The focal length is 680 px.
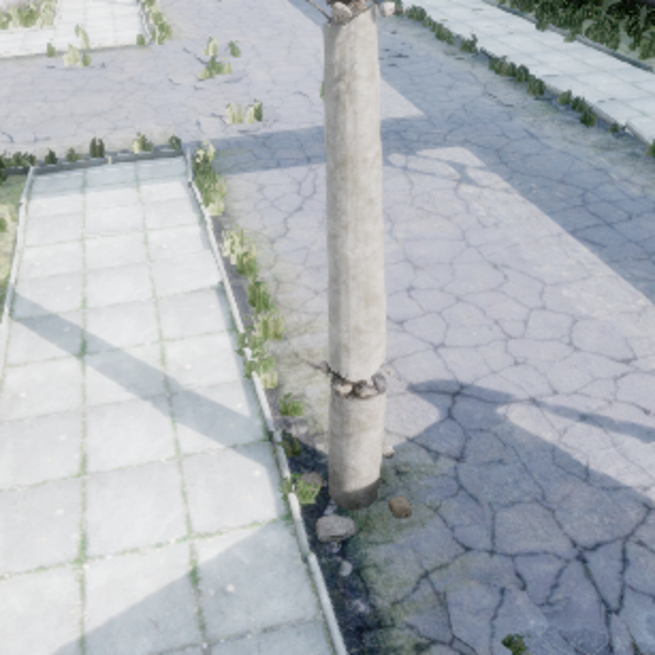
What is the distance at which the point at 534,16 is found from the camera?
71.8 feet

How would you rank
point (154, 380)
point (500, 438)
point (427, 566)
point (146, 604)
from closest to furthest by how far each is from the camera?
1. point (146, 604)
2. point (427, 566)
3. point (500, 438)
4. point (154, 380)

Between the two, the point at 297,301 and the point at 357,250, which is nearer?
the point at 357,250

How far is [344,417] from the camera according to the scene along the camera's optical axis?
623 centimetres

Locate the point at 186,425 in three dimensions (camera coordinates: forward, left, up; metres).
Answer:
(7.71, 1.61, -1.07)

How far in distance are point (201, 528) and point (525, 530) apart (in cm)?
305

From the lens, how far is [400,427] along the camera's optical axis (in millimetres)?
7814

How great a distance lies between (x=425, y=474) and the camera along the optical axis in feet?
24.0

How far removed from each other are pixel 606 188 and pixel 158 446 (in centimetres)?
918

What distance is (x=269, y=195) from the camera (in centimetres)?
1213

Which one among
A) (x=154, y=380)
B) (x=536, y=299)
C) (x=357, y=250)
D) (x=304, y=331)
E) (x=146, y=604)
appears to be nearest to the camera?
(x=357, y=250)

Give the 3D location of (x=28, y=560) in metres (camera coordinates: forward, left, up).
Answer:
(6.34, 2.79, -2.13)

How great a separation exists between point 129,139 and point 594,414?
420 inches

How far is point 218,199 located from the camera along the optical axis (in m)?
11.4

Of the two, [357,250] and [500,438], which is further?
[500,438]

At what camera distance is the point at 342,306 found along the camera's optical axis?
18.7 ft

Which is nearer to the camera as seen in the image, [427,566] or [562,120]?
[427,566]

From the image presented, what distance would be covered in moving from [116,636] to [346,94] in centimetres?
478

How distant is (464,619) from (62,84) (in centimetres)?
1637

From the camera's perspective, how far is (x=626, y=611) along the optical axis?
6297 mm

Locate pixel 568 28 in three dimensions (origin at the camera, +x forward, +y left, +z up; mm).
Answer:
(19553, -6815, 8627)

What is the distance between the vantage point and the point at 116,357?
28.1 feet

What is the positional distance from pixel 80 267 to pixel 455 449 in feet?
20.2
